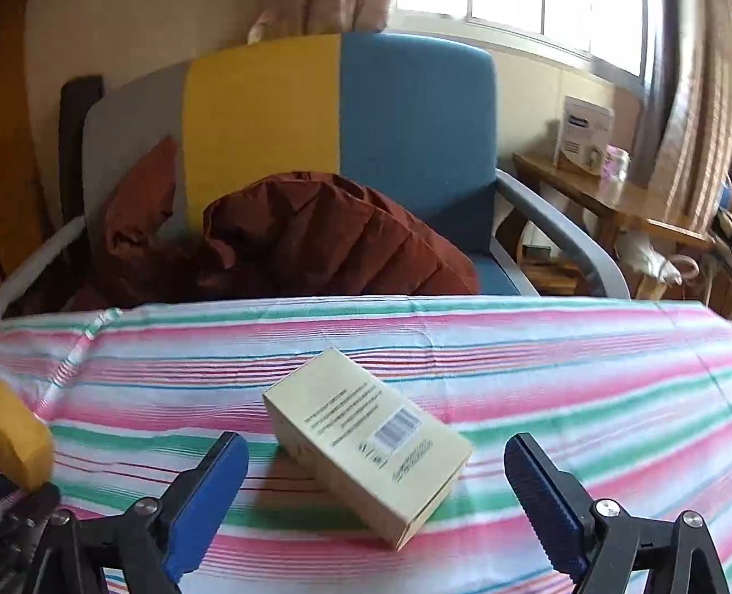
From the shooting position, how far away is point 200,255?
1.636 feet

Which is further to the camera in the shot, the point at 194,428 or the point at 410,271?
the point at 410,271

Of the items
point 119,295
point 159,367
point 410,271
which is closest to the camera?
point 159,367

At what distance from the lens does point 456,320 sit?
0.292 m

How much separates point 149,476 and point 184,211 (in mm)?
738

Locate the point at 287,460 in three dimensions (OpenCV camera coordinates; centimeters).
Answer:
(-4.8, 9.5, 18.2)

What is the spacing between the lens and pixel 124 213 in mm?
571

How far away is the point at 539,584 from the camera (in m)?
0.110

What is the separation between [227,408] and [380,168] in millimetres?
656

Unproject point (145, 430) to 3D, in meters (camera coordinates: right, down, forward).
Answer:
(-0.155, 0.087, 0.188)

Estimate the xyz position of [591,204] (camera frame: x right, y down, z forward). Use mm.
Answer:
(513, -232, 646)

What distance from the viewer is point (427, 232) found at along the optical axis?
479 millimetres

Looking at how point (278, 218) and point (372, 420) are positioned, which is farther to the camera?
point (278, 218)

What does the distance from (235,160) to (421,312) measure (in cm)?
63.6

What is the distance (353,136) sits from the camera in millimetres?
711

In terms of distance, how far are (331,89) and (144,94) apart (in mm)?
506

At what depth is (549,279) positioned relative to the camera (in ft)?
3.428

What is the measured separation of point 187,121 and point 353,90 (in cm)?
40.1

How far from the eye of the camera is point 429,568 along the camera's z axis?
0.129 meters

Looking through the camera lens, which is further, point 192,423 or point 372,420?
point 192,423

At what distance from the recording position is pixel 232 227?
43.5 centimetres

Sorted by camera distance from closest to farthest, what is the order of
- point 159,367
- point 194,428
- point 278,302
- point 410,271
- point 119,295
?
point 194,428
point 159,367
point 278,302
point 410,271
point 119,295

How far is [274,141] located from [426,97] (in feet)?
1.174
